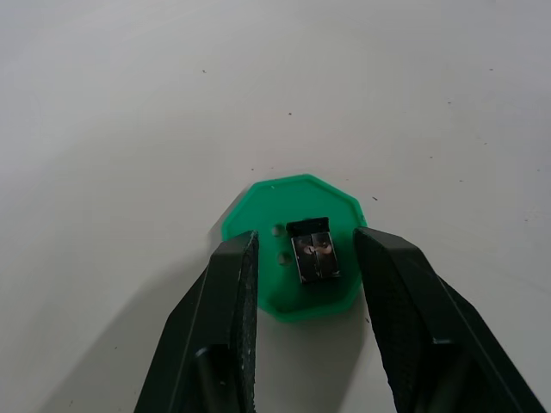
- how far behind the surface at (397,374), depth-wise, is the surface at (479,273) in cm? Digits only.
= 3.5
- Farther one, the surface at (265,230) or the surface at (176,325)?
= surface at (265,230)
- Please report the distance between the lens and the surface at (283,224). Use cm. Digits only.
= 11.2
